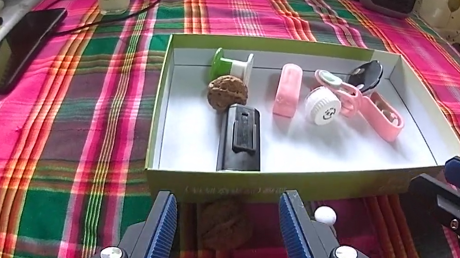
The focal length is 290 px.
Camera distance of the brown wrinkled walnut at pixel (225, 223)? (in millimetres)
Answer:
The camera is 147 mm from the brown wrinkled walnut at pixel (225, 223).
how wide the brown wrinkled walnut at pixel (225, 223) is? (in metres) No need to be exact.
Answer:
roughly 0.03 m
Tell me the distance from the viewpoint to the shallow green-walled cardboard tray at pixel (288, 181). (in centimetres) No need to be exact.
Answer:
16 cm from the camera.
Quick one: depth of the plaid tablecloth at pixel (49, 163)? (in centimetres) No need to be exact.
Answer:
The depth is 18 cm.
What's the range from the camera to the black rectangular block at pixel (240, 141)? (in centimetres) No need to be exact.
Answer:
Depth: 18 cm.
